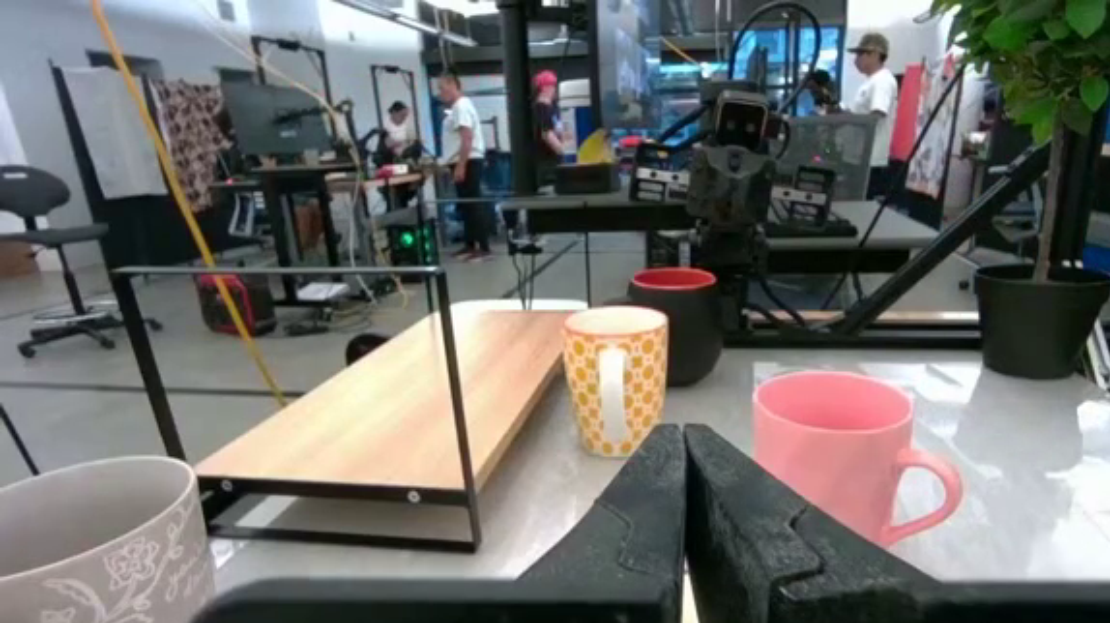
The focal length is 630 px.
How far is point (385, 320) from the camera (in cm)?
373.8
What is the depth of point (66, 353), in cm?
330.7
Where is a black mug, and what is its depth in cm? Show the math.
Location: (677, 291)
Edge pixels: (661, 268), (710, 371)
Size in the image = sqrt((710 - 661)**2 + (371 - 268)**2) = 114 px
Real size ~ 11.9 cm
Depth = focal length * real size / size in the image = 630 * 11.9 / 114 = 65.8 cm
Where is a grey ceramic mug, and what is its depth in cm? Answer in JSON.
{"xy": [105, 552], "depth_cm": 26.1}
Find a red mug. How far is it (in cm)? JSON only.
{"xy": [840, 461], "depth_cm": 33.1}
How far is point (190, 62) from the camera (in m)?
4.090
